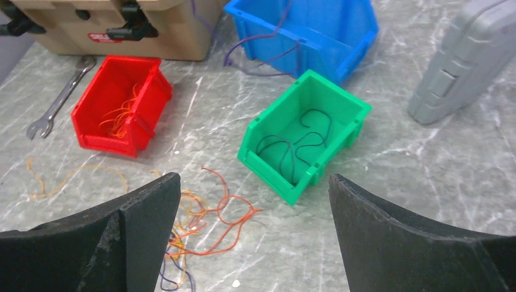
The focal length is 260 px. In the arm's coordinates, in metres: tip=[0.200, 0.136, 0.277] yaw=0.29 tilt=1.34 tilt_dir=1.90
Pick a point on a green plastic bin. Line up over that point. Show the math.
Green plastic bin: at (308, 125)
Where the gripper would land: (286, 240)
Gap right in the image: about 0.046 m
Gap up in the image: about 0.192 m
Image right, in the arm's axes = (cos(yaw), sin(yaw)) = (cos(0.29), sin(0.29)) = (0.958, 0.286)
Image up, in the arm's axes = (-sin(yaw), cos(yaw)) = (-0.286, 0.958)
Move = gap right * image right + gap up * image up = 0.046 * (0.958, 0.286) + 0.192 * (-0.286, 0.958) = (-0.011, 0.197) m
Target = tip + move = (0.200, 0.136) + (-0.011, 0.197) = (0.189, 0.333) m
Length of the move = sqrt((-0.011)^2 + 0.197^2) = 0.197 m
Already lined up (within 0.02 m)? 0.197 >= 0.02, so no
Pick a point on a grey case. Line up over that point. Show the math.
Grey case: at (475, 53)
Where the gripper would land: (286, 240)
Gap right in the image: about 0.237 m
Gap up in the image: about 0.182 m
Image right, in the arm's axes = (cos(yaw), sin(yaw)) = (cos(0.29), sin(0.29)) = (0.958, 0.286)
Image up, in the arm's axes = (-sin(yaw), cos(yaw)) = (-0.286, 0.958)
Move = gap right * image right + gap up * image up = 0.237 * (0.958, 0.286) + 0.182 * (-0.286, 0.958) = (0.175, 0.242) m
Target = tip + move = (0.200, 0.136) + (0.175, 0.242) = (0.375, 0.378) m
Length of the move = sqrt(0.175^2 + 0.242^2) = 0.299 m
Already lined up (within 0.02 m)? 0.299 >= 0.02, so no
